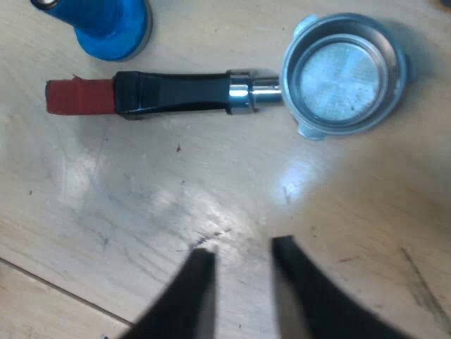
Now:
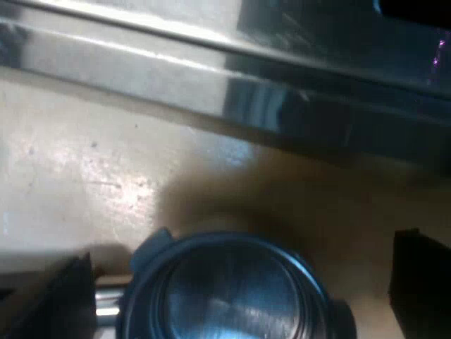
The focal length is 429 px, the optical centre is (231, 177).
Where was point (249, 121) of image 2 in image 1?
out of view
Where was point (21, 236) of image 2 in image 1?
[204, 61]
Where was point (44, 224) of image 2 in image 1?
[220, 53]
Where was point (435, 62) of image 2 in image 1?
out of view
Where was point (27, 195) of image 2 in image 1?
[212, 35]
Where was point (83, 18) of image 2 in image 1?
out of view
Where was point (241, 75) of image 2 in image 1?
out of view
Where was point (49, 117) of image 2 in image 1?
out of view
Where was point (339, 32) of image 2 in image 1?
out of view
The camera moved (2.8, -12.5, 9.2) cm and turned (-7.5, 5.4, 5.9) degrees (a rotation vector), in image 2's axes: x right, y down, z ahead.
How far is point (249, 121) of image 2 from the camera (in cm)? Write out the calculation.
Match in image 1: out of view, so can't triangulate
Depth by eye: about 8.9 cm
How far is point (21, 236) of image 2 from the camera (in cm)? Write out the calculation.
Match in image 1: (204, 61)
Lens distortion: small
With the camera's turn undone = (204, 61) rotated by (7.5, -5.4, -5.9) degrees = (145, 2)
Disparity in y = 2 - 236 = -234 px
Pixels from centre = 2 - 177 = -175 px
Depth = (focal length * move down - pixels from centre * move ahead) / disparity = (429 * (-12.5) - (-175) * 9.2) / (-234) = (-5362.5 - (-1610)) / (-234) = -3752.5 / (-234) = 16.0 cm
